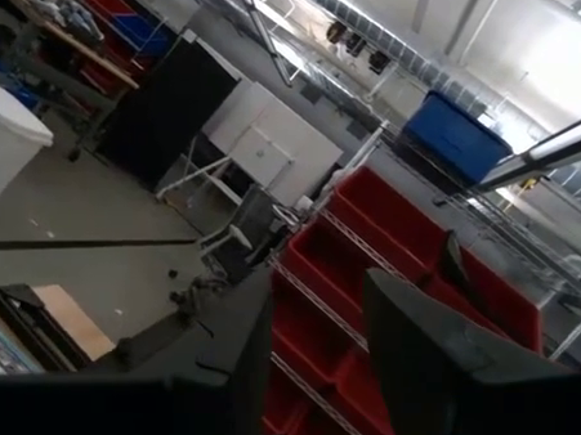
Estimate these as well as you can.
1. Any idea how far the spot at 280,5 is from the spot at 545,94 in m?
The distance separating the spot at 280,5 and the spot at 545,94 is roughly 3.1 meters.
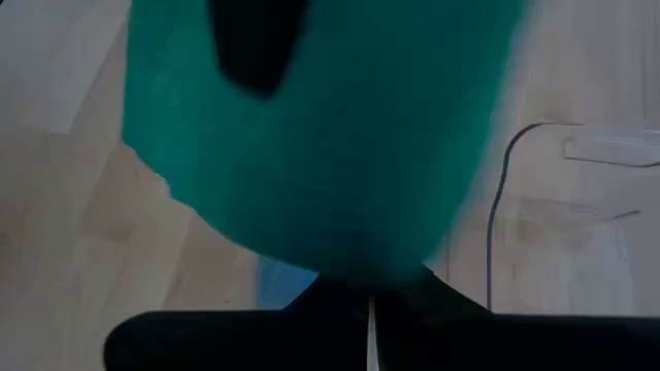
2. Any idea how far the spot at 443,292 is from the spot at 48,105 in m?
The distance separating the spot at 443,292 and the spot at 48,105 is roughly 0.4 meters.
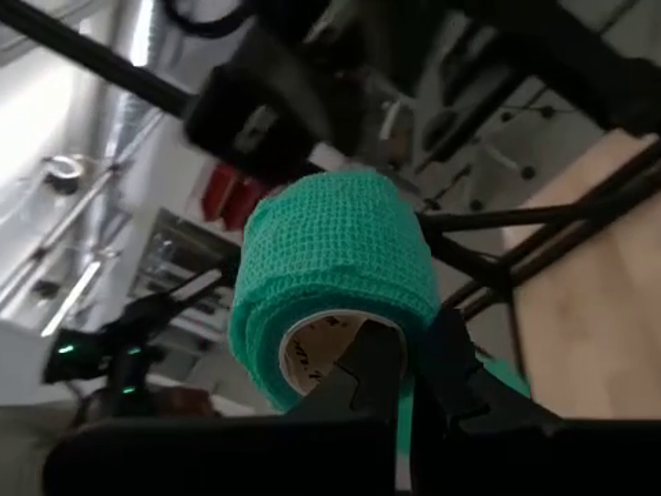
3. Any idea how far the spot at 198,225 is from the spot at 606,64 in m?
The distance separating the spot at 198,225 and the spot at 606,64 is roughly 5.6 meters.
